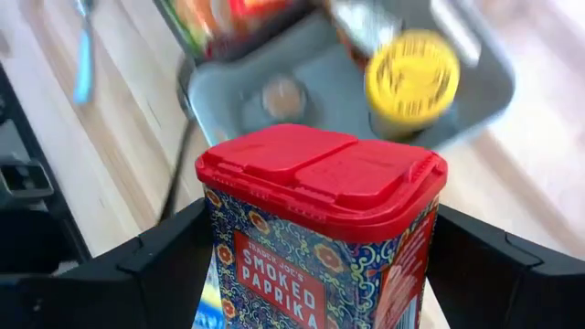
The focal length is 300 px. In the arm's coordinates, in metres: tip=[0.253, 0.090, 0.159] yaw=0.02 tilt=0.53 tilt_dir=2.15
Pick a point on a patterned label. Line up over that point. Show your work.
Patterned label: at (277, 280)
Where the gripper would land: (318, 211)
Gap right in the image: about -0.005 m
Gap up in the image: about -0.016 m
Image right, in the arm's axes = (cos(yaw), sin(yaw)) = (cos(0.02), sin(0.02)) = (1.000, 0.020)
Image up, in the arm's axes = (-sin(yaw), cos(yaw)) = (-0.020, 1.000)
Move = gap right * image right + gap up * image up = -0.005 * (1.000, 0.020) + (-0.016) * (-0.020, 1.000) = (-0.005, -0.016) m
New position = tip + move = (0.253, 0.090) + (-0.005, -0.016) = (0.248, 0.074) m
Length of the move = sqrt((-0.005)^2 + (-0.016)^2) = 0.017 m
Already lined up (within 0.02 m)? 0.017 < 0.02, so yes
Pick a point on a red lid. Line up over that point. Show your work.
Red lid: at (350, 186)
Where the gripper would land: (318, 211)
Gap right in the image: about 0.015 m
Gap up in the image: about 0.010 m
Image right, in the arm's axes = (cos(yaw), sin(yaw)) = (cos(0.02), sin(0.02)) = (1.000, 0.020)
Image up, in the arm's axes = (-sin(yaw), cos(yaw)) = (-0.020, 1.000)
Move = gap right * image right + gap up * image up = 0.015 * (1.000, 0.020) + 0.010 * (-0.020, 1.000) = (0.015, 0.010) m
New position = tip + move = (0.253, 0.090) + (0.015, 0.010) = (0.268, 0.100) m
Length of the move = sqrt(0.015^2 + 0.010^2) = 0.018 m
Already lined up (within 0.02 m)? 0.018 < 0.02, so yes
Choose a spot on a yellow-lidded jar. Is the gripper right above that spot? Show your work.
Yellow-lidded jar: at (413, 68)
Where the gripper would land: (318, 211)
Gap right in the image: about 0.039 m
Gap up in the image: about 0.074 m
Image right, in the arm's axes = (cos(yaw), sin(yaw)) = (cos(0.02), sin(0.02)) = (1.000, 0.020)
Image up, in the arm's axes = (-sin(yaw), cos(yaw)) = (-0.020, 1.000)
Move = gap right * image right + gap up * image up = 0.039 * (1.000, 0.020) + 0.074 * (-0.020, 1.000) = (0.038, 0.075) m
New position = tip + move = (0.253, 0.090) + (0.038, 0.075) = (0.291, 0.165) m
Length of the move = sqrt(0.038^2 + 0.075^2) = 0.084 m
Lined up (within 0.02 m)? 0.084 >= 0.02, so no
